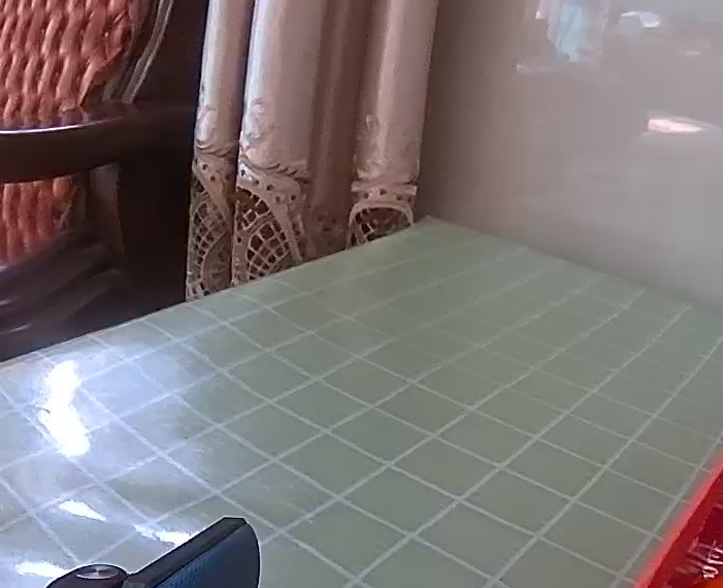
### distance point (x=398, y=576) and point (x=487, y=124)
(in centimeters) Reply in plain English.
Just about 50.3 centimetres.

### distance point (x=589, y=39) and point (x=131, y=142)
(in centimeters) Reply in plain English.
Just about 42.3 centimetres.

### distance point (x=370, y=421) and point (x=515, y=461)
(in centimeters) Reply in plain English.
Just about 6.9 centimetres.

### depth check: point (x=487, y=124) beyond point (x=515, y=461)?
Yes

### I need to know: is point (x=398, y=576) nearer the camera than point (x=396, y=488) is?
Yes

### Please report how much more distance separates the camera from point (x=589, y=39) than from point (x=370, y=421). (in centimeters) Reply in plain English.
Approximately 24.5 centimetres.

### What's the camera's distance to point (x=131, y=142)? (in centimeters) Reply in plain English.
It's roughly 70.0 centimetres from the lens.

